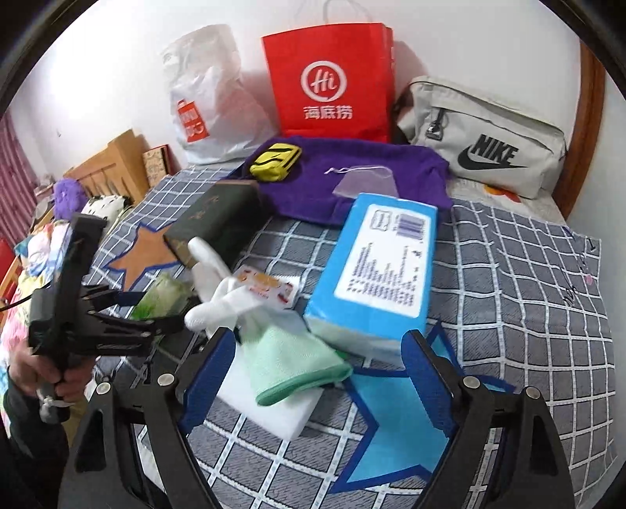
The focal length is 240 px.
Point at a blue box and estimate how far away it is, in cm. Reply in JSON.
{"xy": [370, 296], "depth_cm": 17.1}
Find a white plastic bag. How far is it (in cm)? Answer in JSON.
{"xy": [220, 122], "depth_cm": 39.0}
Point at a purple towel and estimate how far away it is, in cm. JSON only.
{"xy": [305, 197], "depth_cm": 29.4}
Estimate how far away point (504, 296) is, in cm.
20.0
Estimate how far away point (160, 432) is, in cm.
4.4
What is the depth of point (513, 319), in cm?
18.4
